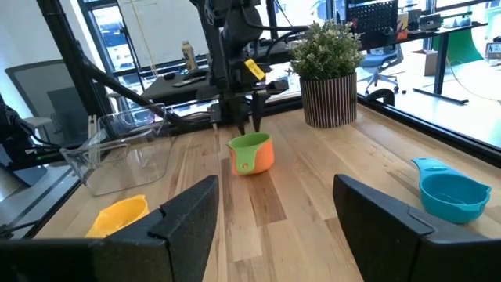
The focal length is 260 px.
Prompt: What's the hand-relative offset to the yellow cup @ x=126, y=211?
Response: Left: 20.6 cm, down: 17.7 cm, forward: 22.5 cm.

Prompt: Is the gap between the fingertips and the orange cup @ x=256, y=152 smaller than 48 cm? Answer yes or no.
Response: Yes.

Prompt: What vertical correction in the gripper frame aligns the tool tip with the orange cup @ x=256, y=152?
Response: Down: 11.2 cm.

